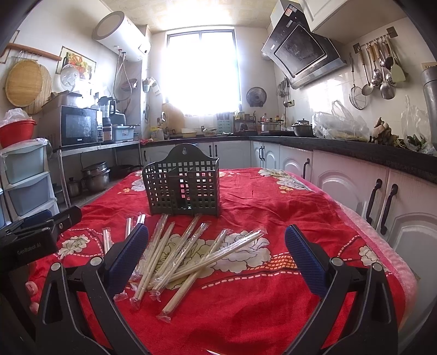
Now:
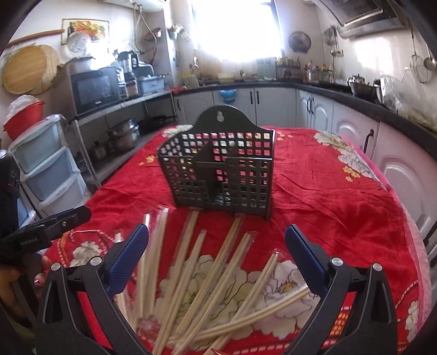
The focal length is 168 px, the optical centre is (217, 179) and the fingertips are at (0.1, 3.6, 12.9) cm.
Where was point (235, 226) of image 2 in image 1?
[195, 219]
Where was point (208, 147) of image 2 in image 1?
[176, 169]
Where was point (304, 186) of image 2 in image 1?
[245, 197]
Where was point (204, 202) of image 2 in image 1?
[172, 209]
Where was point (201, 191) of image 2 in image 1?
[171, 199]
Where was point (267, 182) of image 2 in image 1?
[214, 187]
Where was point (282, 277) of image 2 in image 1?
[230, 241]
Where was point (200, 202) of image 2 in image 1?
[169, 209]
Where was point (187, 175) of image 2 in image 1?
[162, 187]
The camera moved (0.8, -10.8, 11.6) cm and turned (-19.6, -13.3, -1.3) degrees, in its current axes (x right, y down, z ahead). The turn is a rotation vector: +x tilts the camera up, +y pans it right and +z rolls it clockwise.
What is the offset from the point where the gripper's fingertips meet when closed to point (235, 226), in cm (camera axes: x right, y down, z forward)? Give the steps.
Match in image 1: (195, 219)
Lens distortion: small
With the camera's turn undone = (195, 219) rotated by (19.6, 13.3, 1.3) degrees = (234, 160)
Parallax in y = 160 - 226 = -66 px
Pixels from centre = 160 - 179 = -19 px
Depth = (focal length * move down - pixels from centre * move ahead) / parallax = (168 * (-10.8) - (-19) * 11.6) / (-66) = (-1814.4 - (-220.4)) / (-66) = -1594 / (-66) = 24.2 cm
Right of the camera: about 2.7 cm
Down from the camera: about 7.0 cm
Offset = (right, down, depth) - fingertips = (2.7, 7.0, 24.2) - (0.1, 3.6, 12.9) = (2.6, 3.4, 11.3) cm
Between the fingers? no
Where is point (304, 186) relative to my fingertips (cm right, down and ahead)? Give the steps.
Match in image 1: (245, 197)
Lens distortion: noticeable, but triangulation still works here
With the camera's turn undone = (245, 197) rotated by (19.6, 13.3, 1.3) degrees = (289, 139)
Parallax in y = 139 - 186 = -47 px
Pixels from centre = 139 - 179 = -40 px
Depth = (focal length * move down - pixels from centre * move ahead) / parallax = (168 * (-10.8) - (-40) * 11.6) / (-47) = (-1814.4 - (-464)) / (-47) = -1350.4 / (-47) = 28.7 cm
Right of the camera: about 16.4 cm
Down from the camera: about 1.2 cm
Offset = (right, down, depth) - fingertips = (16.4, 1.2, 28.7) - (0.1, 3.6, 12.9) = (16.3, -2.4, 15.8) cm
Between the fingers? no
